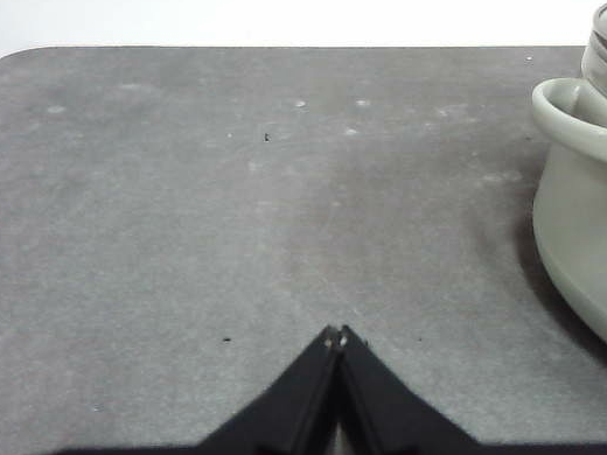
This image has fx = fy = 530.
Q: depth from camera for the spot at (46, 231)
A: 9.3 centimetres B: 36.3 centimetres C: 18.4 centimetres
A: B
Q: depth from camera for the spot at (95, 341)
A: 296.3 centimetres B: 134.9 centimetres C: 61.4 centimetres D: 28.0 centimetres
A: D
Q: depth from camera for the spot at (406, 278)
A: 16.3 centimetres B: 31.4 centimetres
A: B
